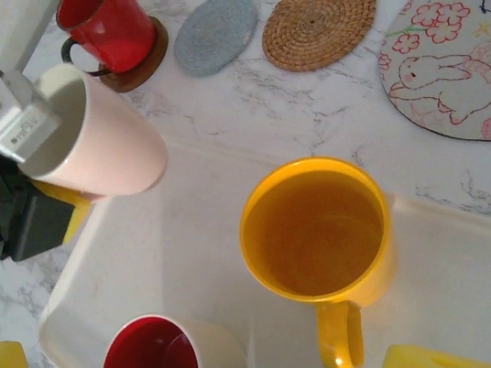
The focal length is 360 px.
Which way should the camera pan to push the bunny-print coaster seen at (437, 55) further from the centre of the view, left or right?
left
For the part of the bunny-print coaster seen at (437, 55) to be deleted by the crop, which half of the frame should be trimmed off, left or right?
right
